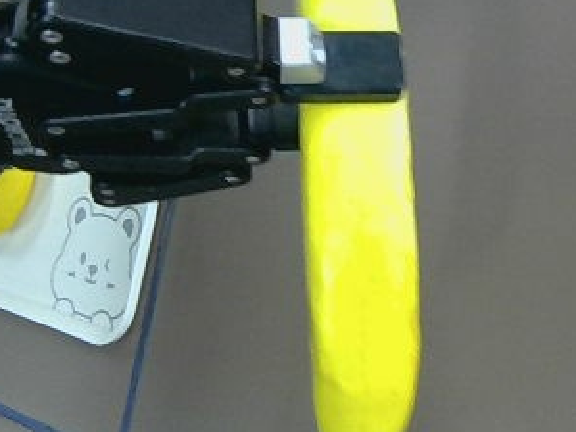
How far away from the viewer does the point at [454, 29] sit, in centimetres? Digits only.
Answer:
55.2
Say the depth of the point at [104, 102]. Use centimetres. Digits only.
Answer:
29.7
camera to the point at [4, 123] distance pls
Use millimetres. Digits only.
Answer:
304
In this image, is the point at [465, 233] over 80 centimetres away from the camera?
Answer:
no
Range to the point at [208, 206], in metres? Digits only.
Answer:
0.690
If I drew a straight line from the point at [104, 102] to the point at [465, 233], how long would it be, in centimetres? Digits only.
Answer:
28.8
